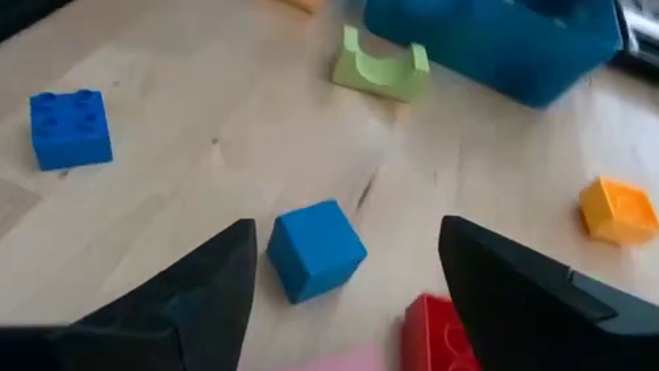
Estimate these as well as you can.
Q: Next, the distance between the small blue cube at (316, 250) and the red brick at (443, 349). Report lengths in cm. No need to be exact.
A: About 6 cm
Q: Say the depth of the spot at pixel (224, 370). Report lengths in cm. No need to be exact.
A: About 8 cm
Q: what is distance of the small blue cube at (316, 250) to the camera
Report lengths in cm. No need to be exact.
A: About 18 cm
